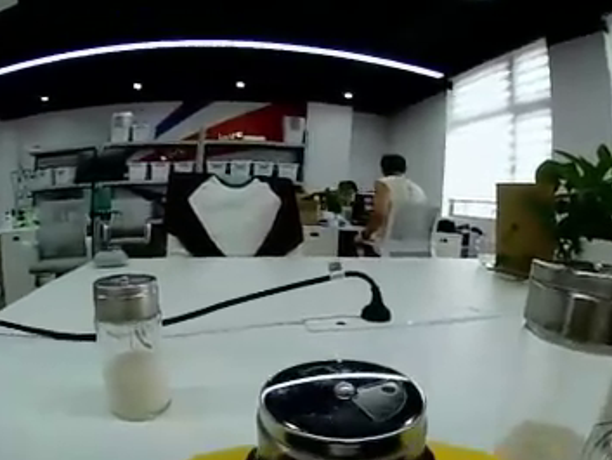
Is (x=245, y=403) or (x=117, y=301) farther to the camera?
(x=245, y=403)

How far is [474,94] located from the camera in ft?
11.82

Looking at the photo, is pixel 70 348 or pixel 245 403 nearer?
pixel 245 403

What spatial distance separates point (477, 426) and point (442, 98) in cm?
466.1

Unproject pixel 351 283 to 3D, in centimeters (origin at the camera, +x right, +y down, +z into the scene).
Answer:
(8.3, 9.9, 66.7)

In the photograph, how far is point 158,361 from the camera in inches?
8.15

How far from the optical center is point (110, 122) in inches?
183.13

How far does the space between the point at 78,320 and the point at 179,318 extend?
15.9 cm

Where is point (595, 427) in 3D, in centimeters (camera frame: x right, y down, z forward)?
(9.5, 6.1, 7.8)

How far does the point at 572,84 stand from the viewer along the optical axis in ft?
7.12

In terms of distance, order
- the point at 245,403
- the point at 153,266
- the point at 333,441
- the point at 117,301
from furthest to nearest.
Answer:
the point at 153,266
the point at 245,403
the point at 117,301
the point at 333,441

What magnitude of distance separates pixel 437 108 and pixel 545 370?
474.8cm

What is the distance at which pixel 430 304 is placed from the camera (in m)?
0.52

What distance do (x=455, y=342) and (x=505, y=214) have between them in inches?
26.26

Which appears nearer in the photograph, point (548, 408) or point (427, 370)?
point (548, 408)

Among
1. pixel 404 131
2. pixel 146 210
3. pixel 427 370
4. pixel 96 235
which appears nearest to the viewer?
pixel 427 370

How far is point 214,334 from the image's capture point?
368 millimetres

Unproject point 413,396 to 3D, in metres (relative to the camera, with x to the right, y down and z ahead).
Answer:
(0.026, 0.041, 0.081)

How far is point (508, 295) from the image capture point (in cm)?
58.8

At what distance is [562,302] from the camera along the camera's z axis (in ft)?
0.30

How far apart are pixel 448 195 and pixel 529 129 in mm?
1438

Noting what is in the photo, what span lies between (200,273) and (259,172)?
4.25m

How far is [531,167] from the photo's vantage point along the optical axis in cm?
276.7
